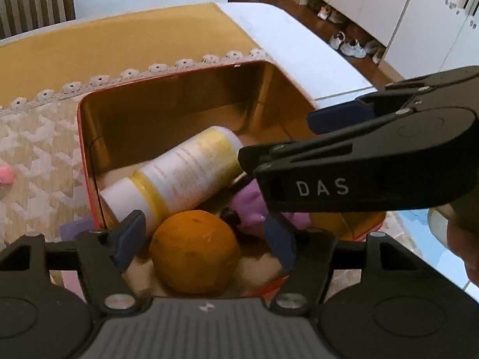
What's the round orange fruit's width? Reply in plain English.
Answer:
From the image, the width of the round orange fruit is estimated at 5.3 cm.
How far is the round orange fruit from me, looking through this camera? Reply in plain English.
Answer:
The depth of the round orange fruit is 15.6 cm.
